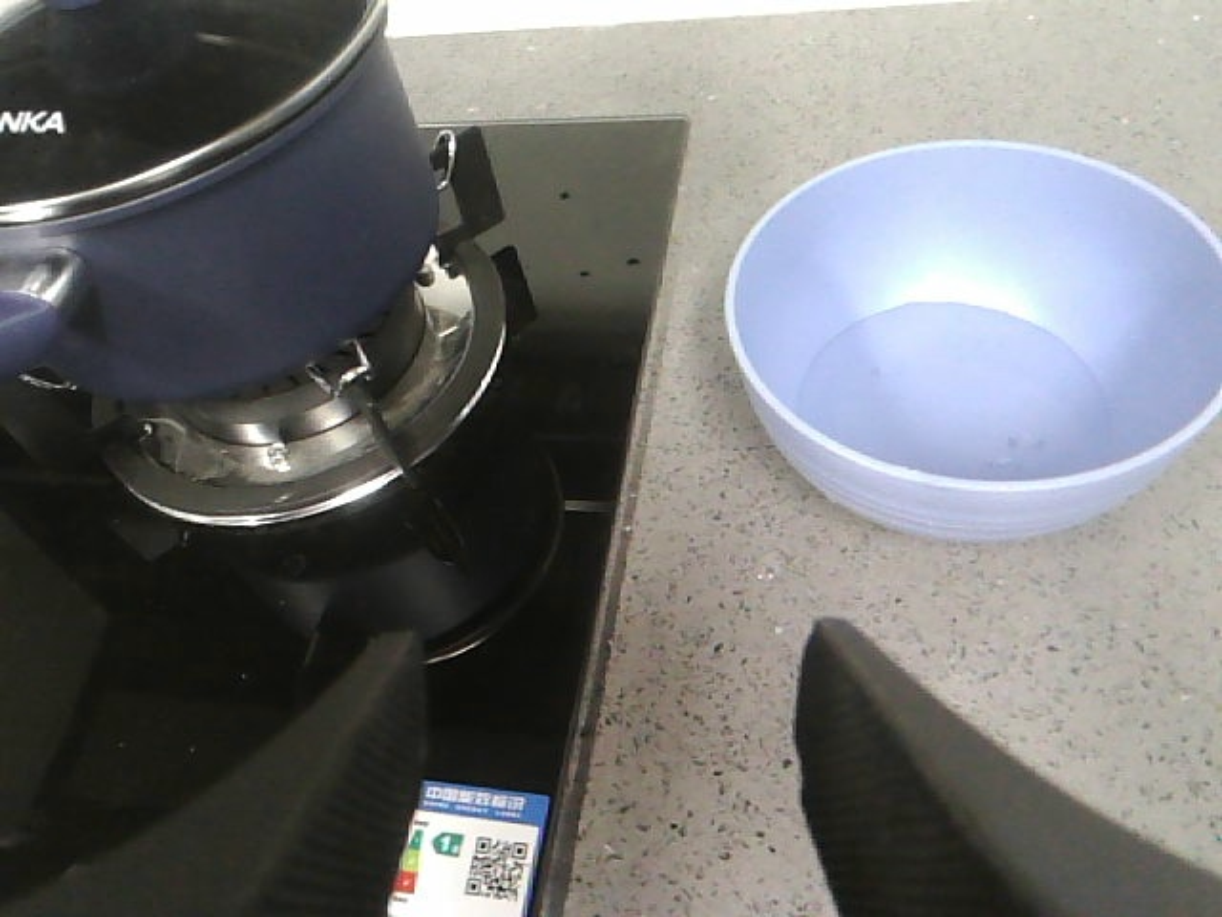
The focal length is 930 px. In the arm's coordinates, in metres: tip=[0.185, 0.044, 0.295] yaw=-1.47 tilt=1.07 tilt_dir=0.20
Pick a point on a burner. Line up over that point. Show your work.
Burner: pixel (287, 449)
Going straight down, the gripper lands: below the image
Error right in the image ~ -0.156 m
Error up in the image ~ 0.187 m
Image right, in the arm's axes = (cos(yaw), sin(yaw)) = (cos(-1.47), sin(-1.47)) = (0.101, -0.995)
Image up, in the arm's axes = (-sin(yaw), cos(yaw)) = (0.995, 0.101)
Move = error right * image right + error up * image up = -0.156 * (0.101, -0.995) + 0.187 * (0.995, 0.101) = (0.170, 0.174) m
Goal = tip + move = (0.185, 0.044) + (0.170, 0.174) = (0.355, 0.218) m
Distance to move = sqrt(0.170**2 + 0.174**2) = 0.243 m
Lined up before the move (within 0.02 m)? 0.243 >= 0.02, so no
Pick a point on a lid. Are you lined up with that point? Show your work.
Lid: pixel (128, 96)
Going straight down, the gripper lands: below the image
Error right in the image ~ -0.139 m
Error up in the image ~ 0.199 m
Image right, in the arm's axes = (cos(yaw), sin(yaw)) = (cos(-1.47), sin(-1.47)) = (0.101, -0.995)
Image up, in the arm's axes = (-sin(yaw), cos(yaw)) = (0.995, 0.101)
Move = error right * image right + error up * image up = -0.139 * (0.101, -0.995) + 0.199 * (0.995, 0.101) = (0.184, 0.158) m
Goal = tip + move = (0.185, 0.044) + (0.184, 0.158) = (0.369, 0.202) m
Distance to move = sqrt(0.184**2 + 0.158**2) = 0.243 m
Lined up (within 0.02 m)? 0.243 >= 0.02, so no
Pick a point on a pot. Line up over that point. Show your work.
Pot: pixel (218, 186)
Going straight down, the gripper lands: below the image
Error right in the image ~ -0.111 m
Error up in the image ~ 0.170 m
Image right, in the arm's axes = (cos(yaw), sin(yaw)) = (cos(-1.47), sin(-1.47)) = (0.101, -0.995)
Image up, in the arm's axes = (-sin(yaw), cos(yaw)) = (0.995, 0.101)
Move = error right * image right + error up * image up = -0.111 * (0.101, -0.995) + 0.170 * (0.995, 0.101) = (0.158, 0.128) m
Goal = tip + move = (0.185, 0.044) + (0.158, 0.128) = (0.343, 0.172) m
Distance to move = sqrt(0.158**2 + 0.128**2) = 0.203 m
Lined up before the move (within 0.02 m)? 0.203 >= 0.02, so no
